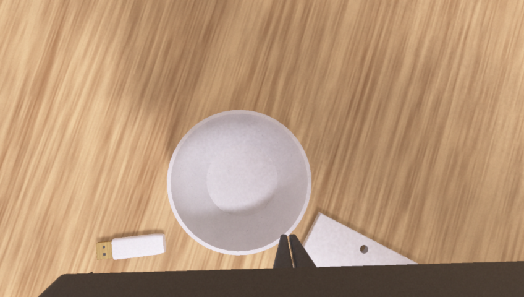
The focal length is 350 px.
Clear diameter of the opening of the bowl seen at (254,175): 8.5 cm
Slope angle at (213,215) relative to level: 55 degrees
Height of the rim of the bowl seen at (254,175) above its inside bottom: 4.0 cm
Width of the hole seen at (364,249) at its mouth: 0.6 cm
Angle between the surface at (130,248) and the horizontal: 0 degrees
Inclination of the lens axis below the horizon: 86 degrees
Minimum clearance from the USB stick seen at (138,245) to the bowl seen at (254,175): 3.5 cm
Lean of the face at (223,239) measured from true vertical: 17 degrees
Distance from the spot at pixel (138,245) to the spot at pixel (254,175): 9.7 cm
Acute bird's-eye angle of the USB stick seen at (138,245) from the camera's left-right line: 7 degrees
